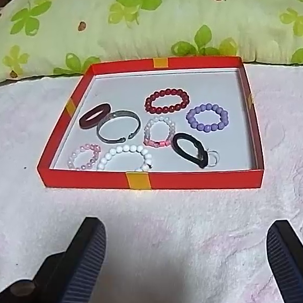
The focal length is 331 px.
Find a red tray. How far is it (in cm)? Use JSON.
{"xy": [151, 181], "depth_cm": 36.4}
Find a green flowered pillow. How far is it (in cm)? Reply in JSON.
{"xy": [156, 17], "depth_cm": 56.1}
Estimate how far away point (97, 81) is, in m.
0.563
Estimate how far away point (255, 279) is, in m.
0.283
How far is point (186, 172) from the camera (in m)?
0.355
